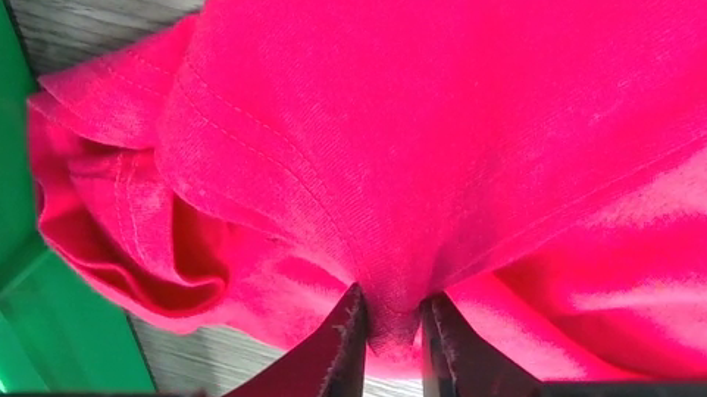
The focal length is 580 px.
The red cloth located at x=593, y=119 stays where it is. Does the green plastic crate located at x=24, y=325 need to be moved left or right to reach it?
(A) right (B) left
(A) right

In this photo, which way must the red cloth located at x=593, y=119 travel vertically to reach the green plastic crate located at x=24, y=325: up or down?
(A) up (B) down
(B) down

